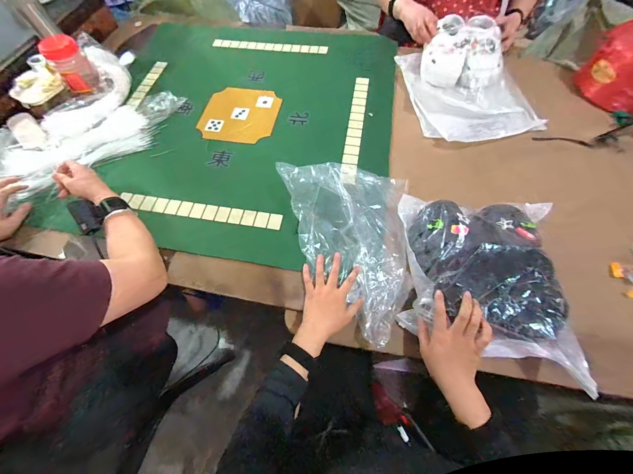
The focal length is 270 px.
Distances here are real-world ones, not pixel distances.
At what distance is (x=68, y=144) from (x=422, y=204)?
0.870 meters

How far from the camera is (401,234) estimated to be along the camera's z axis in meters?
0.558

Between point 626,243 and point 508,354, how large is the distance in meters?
0.739

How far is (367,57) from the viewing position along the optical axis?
84.3 cm

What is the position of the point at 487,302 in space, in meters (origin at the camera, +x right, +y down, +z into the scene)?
(0.282, 0.109, 0.446)

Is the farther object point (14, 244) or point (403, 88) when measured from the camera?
point (403, 88)

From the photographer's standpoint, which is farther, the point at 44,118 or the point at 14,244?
the point at 44,118

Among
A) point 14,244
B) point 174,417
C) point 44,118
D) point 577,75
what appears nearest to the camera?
point 14,244

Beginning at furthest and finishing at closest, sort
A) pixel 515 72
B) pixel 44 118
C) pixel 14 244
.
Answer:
pixel 515 72, pixel 44 118, pixel 14 244

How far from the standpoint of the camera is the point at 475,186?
0.711 meters

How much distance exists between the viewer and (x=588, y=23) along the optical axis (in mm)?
880

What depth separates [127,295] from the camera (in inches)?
17.01

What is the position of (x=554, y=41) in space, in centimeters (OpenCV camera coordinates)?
(86.5, -71.0, 97.9)

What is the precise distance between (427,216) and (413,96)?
0.426 meters

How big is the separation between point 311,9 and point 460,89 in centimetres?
145.3

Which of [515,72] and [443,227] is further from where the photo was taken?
[515,72]

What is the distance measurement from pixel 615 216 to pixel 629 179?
16.4 centimetres

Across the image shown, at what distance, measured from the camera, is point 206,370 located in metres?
1.019

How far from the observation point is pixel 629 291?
521mm

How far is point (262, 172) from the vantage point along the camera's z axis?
687mm

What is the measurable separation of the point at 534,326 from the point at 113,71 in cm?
119.4

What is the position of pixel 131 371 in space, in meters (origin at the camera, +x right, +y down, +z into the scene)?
(-0.488, 0.354, 0.712)

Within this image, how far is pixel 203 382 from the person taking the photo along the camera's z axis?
3.270 feet
